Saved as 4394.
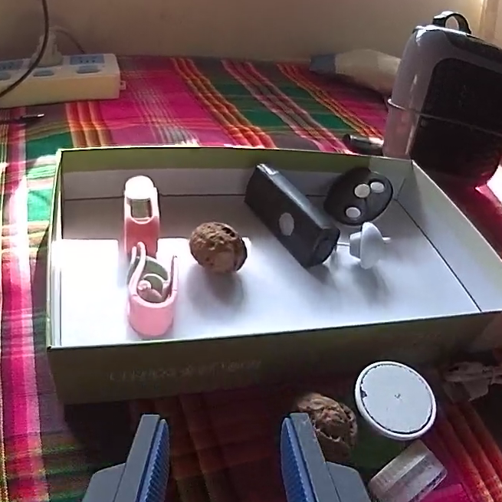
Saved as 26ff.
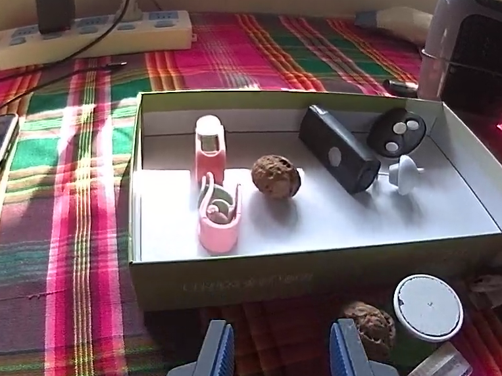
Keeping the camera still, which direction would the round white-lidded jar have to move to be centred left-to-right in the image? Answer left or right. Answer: Left.
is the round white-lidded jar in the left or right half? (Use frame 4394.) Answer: Right.
